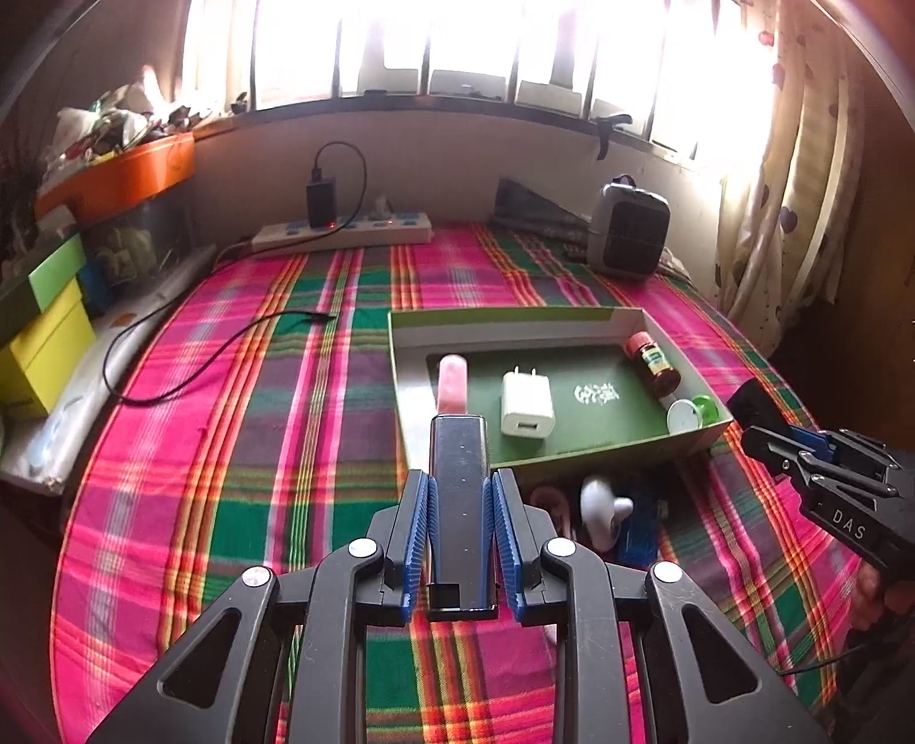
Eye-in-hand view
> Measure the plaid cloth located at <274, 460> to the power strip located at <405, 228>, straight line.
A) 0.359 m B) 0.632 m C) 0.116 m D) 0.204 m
A)
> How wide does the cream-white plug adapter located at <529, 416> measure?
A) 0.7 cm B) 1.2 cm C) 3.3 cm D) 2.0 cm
C)
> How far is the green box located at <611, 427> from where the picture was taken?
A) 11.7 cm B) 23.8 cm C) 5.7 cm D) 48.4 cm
B)
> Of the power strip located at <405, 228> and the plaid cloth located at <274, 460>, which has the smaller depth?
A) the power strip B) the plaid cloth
B)
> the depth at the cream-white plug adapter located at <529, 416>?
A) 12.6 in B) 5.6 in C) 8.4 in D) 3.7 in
C)
